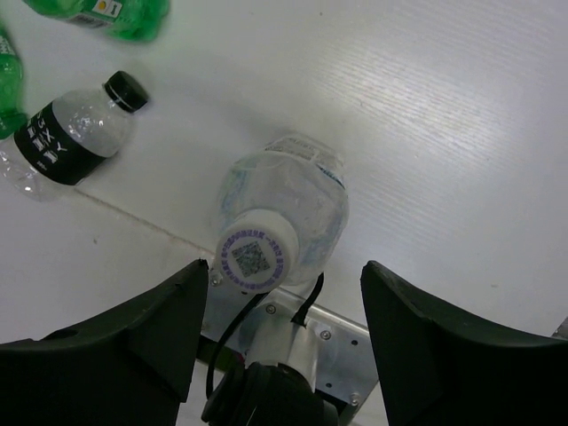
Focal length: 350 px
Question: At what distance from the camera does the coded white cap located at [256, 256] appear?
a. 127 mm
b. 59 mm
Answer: a

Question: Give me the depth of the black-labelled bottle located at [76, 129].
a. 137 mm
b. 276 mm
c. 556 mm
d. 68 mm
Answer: b

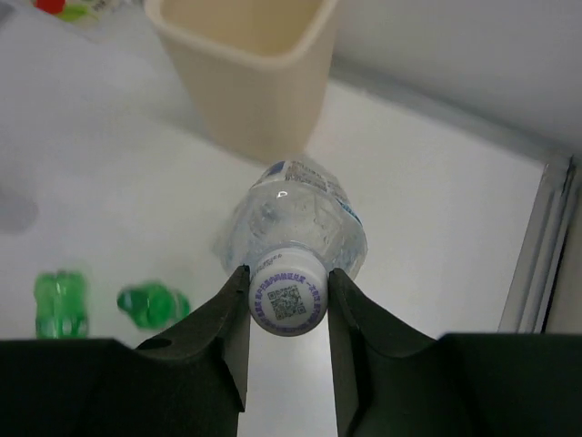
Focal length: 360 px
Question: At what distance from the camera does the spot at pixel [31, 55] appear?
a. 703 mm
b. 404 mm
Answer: a

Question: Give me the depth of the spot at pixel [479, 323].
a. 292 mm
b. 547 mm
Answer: b

